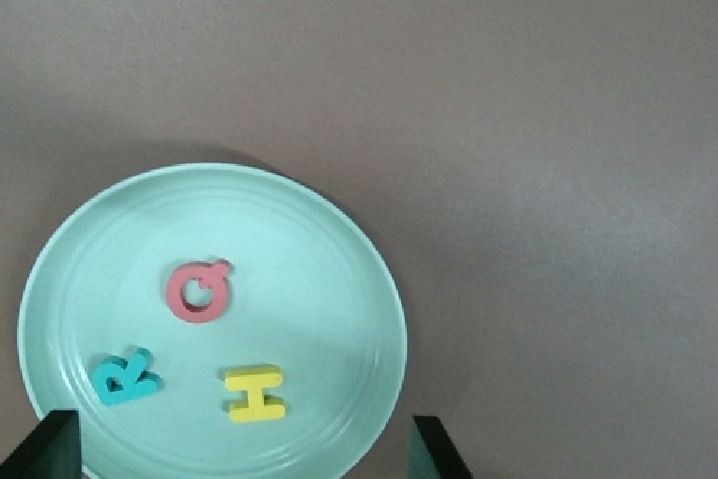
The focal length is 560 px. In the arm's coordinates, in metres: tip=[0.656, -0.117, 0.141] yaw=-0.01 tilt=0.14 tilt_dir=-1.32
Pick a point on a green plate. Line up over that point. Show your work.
Green plate: pixel (77, 270)
Going straight down, the gripper lands at: (252, 288)
Error right in the picture: about -0.091 m
Error up in the picture: about 0.015 m
Picture right, in the arm's axes = (cos(yaw), sin(yaw)) = (cos(-0.01), sin(-0.01)) = (1.000, -0.010)
Picture up, in the arm's axes = (-sin(yaw), cos(yaw)) = (0.010, 1.000)
Move = error right * picture right + error up * picture up = -0.091 * (1.000, -0.010) + 0.015 * (0.010, 1.000) = (-0.091, 0.016) m
Target = tip + move = (0.656, -0.117) + (-0.091, 0.016) = (0.565, -0.101) m
Distance to move = sqrt((-0.091)^2 + 0.016^2) = 0.092 m
Lined up before the move (within 0.02 m)? 0.092 >= 0.02, so no
